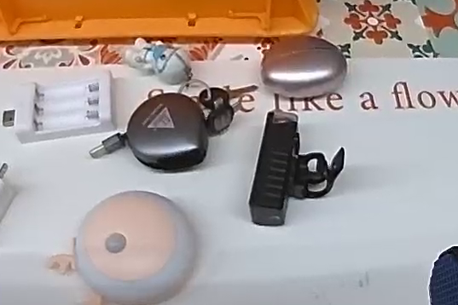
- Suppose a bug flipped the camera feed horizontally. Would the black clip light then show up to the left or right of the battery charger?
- left
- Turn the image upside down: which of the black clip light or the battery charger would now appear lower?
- the battery charger
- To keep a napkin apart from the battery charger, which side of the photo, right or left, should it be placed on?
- right
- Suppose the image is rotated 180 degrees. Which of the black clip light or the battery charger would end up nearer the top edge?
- the black clip light
